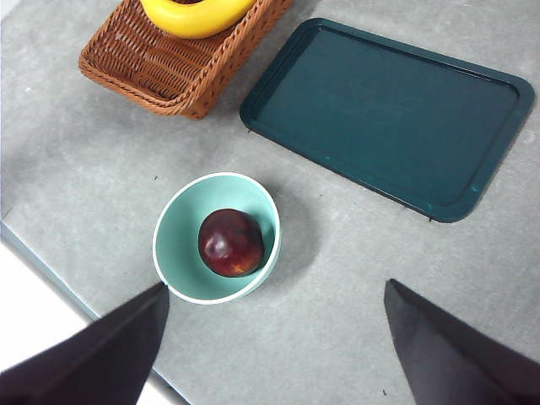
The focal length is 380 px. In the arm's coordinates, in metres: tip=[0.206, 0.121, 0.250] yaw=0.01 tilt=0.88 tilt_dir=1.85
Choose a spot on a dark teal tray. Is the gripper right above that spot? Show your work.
Dark teal tray: at (418, 124)
Spot straight below the gripper: (358, 354)
Error right in the picture ~ 0.078 m
Error up in the picture ~ 0.210 m
Picture right, in the arm's axes = (cos(yaw), sin(yaw)) = (cos(0.01), sin(0.01)) = (1.000, 0.010)
Picture up, in the arm's axes = (-sin(yaw), cos(yaw)) = (-0.010, 1.000)
Move = error right * picture right + error up * picture up = 0.078 * (1.000, 0.010) + 0.210 * (-0.010, 1.000) = (0.076, 0.211) m
Target = tip + move = (0.206, 0.121) + (0.076, 0.211) = (0.282, 0.332) m
Length of the move = sqrt(0.076**2 + 0.211**2) = 0.224 m
Lined up (within 0.02 m)? 0.224 >= 0.02, so no
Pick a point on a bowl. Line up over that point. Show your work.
Bowl: at (180, 267)
Spot straight below the gripper: (358, 354)
Error right in the picture ~ -0.153 m
Error up in the picture ~ 0.075 m
Picture right, in the arm's axes = (cos(yaw), sin(yaw)) = (cos(0.01), sin(0.01)) = (1.000, 0.010)
Picture up, in the arm's axes = (-sin(yaw), cos(yaw)) = (-0.010, 1.000)
Move = error right * picture right + error up * picture up = -0.153 * (1.000, 0.010) + 0.075 * (-0.010, 1.000) = (-0.154, 0.073) m
Target = tip + move = (0.206, 0.121) + (-0.154, 0.073) = (0.052, 0.194) m
Length of the move = sqrt((-0.154)**2 + 0.073**2) = 0.170 m
Lined up before moving (within 0.02 m)? 0.170 >= 0.02, so no
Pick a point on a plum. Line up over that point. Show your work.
Plum: at (231, 248)
Spot straight below the gripper: (358, 354)
Error right in the picture ~ -0.093 m
Error up in the picture ~ 0.081 m
Picture right, in the arm's axes = (cos(yaw), sin(yaw)) = (cos(0.01), sin(0.01)) = (1.000, 0.010)
Picture up, in the arm's axes = (-sin(yaw), cos(yaw)) = (-0.010, 1.000)
Move = error right * picture right + error up * picture up = -0.093 * (1.000, 0.010) + 0.081 * (-0.010, 1.000) = (-0.094, 0.080) m
Target = tip + move = (0.206, 0.121) + (-0.094, 0.080) = (0.112, 0.201) m
Length of the move = sqrt((-0.094)**2 + 0.080**2) = 0.123 m
Lined up before moving (within 0.02 m)? 0.123 >= 0.02, so no
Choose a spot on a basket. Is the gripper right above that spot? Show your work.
Basket: at (171, 75)
Spot straight below the gripper: (358, 354)
Error right in the picture ~ -0.204 m
Error up in the picture ~ 0.334 m
Picture right, in the arm's axes = (cos(yaw), sin(yaw)) = (cos(0.01), sin(0.01)) = (1.000, 0.010)
Picture up, in the arm's axes = (-sin(yaw), cos(yaw)) = (-0.010, 1.000)
Move = error right * picture right + error up * picture up = -0.204 * (1.000, 0.010) + 0.334 * (-0.010, 1.000) = (-0.207, 0.332) m
Target = tip + move = (0.206, 0.121) + (-0.207, 0.332) = (-0.001, 0.453) m
Length of the move = sqrt((-0.207)**2 + 0.332**2) = 0.391 m
Lined up (within 0.02 m)? 0.391 >= 0.02, so no
